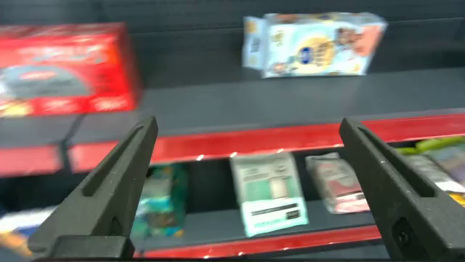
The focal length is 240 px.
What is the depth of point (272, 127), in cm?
38.7
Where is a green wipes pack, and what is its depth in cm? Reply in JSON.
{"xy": [269, 191], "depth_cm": 69.1}
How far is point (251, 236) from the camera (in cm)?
67.4
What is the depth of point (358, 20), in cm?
44.5
